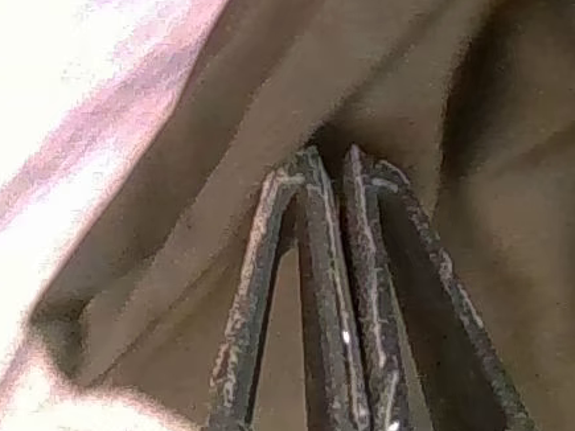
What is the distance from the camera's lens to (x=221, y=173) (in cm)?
14.5

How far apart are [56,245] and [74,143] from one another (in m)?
0.024

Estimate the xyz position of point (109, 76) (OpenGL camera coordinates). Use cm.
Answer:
(-3.8, 3.0, -17.8)

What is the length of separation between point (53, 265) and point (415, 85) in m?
0.100

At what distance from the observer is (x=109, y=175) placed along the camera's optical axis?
7.24 inches

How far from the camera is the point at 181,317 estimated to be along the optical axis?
0.160 metres

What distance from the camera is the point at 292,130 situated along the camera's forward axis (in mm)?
137

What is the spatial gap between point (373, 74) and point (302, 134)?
15 millimetres

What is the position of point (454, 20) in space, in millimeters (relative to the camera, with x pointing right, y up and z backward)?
(25, 30, -130)

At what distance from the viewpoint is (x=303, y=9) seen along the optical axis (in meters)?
0.143

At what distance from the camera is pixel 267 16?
145mm

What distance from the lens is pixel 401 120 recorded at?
136mm

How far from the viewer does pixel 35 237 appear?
0.193 m

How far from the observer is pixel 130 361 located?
0.165m

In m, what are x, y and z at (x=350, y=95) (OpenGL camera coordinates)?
(0.010, 0.019, -0.134)
